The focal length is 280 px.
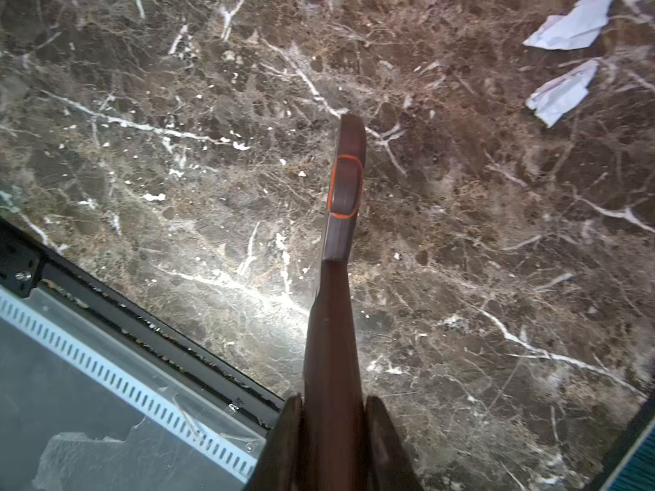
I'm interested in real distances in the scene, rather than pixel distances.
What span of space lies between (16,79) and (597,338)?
80.2 centimetres

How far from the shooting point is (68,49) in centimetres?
37.9

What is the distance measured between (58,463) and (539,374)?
689 mm

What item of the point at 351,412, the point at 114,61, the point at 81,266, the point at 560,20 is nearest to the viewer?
the point at 351,412

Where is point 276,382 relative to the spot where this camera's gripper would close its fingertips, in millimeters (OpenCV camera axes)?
(-68, 117, 269)

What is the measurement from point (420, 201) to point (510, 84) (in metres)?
0.15

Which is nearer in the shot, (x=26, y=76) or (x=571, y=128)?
(x=571, y=128)

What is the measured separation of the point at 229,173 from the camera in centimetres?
35.7

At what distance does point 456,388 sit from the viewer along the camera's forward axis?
0.33m

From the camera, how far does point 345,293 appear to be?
0.427 ft

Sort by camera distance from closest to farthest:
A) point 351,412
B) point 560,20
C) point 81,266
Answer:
1. point 351,412
2. point 560,20
3. point 81,266

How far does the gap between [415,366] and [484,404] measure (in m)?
0.09

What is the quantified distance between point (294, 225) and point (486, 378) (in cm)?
29.0

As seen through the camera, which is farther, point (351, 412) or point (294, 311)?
point (294, 311)

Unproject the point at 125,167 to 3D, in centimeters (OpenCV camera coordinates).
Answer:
(-27.1, -9.8, 37.7)

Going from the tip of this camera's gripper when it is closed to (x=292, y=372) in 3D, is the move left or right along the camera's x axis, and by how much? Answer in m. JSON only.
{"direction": "left", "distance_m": 0.046}

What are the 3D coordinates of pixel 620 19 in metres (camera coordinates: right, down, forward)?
(0.302, -0.218, 0.289)

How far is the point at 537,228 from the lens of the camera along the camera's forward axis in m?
0.31

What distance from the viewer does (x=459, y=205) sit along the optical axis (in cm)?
31.9

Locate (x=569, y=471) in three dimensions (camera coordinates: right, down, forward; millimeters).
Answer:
(288, 251, 314)

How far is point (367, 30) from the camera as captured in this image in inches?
12.76

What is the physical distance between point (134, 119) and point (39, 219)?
0.20 metres

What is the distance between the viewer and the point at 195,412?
37.8 cm

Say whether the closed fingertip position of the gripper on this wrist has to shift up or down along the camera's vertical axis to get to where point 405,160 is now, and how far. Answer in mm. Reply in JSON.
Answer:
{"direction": "up", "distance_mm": 146}

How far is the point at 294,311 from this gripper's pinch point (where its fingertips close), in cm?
26.6

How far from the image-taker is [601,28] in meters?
0.28

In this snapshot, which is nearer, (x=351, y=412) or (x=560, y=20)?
(x=351, y=412)
